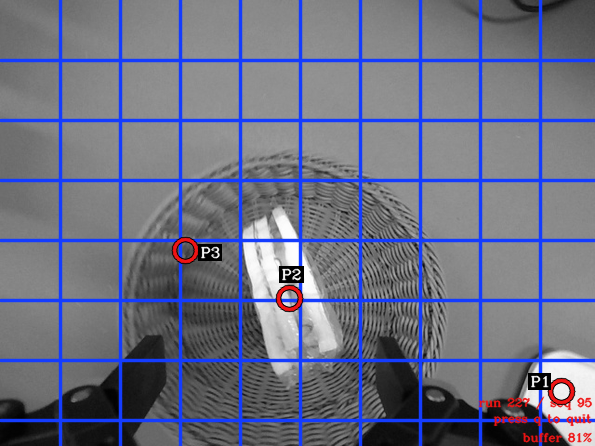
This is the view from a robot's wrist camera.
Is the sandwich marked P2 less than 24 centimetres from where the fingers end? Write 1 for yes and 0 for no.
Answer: 1
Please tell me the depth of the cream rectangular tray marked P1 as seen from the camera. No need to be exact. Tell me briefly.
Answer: It's roughly 39 centimetres from the lens.
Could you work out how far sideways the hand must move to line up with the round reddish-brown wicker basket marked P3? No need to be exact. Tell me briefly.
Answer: It's 10 centimetres to the left.
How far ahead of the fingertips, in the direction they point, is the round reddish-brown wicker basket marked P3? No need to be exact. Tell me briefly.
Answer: 19 centimetres forward.
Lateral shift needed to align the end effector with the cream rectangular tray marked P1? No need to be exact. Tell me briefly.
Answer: Should be 29 centimetres to the right.
